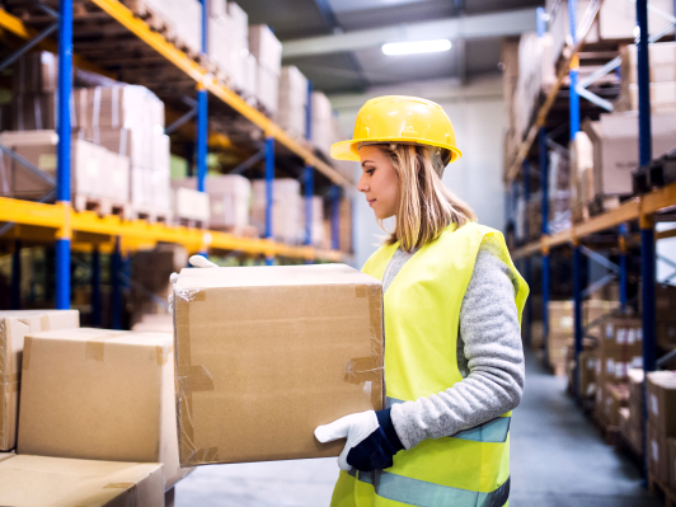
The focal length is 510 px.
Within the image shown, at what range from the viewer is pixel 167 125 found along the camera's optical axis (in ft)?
24.7

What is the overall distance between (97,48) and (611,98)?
6724mm

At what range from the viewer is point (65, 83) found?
3504mm

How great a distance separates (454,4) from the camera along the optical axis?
10.4 meters

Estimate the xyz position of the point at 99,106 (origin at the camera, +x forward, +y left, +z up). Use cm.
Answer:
(427, 202, 125)

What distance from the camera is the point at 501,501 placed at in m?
1.44

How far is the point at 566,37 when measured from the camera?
20.5ft

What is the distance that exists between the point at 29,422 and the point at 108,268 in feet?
37.2

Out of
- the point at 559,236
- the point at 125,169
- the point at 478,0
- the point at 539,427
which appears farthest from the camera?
the point at 478,0

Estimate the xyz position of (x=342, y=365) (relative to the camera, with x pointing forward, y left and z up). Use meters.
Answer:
(1.25, -0.01, -0.27)

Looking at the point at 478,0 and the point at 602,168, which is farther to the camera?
the point at 478,0

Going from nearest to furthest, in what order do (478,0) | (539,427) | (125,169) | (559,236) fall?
1. (125,169)
2. (539,427)
3. (559,236)
4. (478,0)

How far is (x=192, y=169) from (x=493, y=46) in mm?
7803

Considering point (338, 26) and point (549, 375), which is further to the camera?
point (338, 26)

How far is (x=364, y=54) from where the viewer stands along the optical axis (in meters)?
12.5

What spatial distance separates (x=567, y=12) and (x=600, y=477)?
5174mm

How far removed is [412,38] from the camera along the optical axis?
1078cm

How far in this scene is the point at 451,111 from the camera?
13.8 m

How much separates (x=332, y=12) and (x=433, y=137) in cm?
1018

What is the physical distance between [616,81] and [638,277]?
277 cm

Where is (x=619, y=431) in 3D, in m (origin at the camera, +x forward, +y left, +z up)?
(4.67, -2.54, -1.60)

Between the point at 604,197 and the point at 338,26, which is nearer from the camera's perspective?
the point at 604,197

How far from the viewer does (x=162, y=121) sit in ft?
16.5
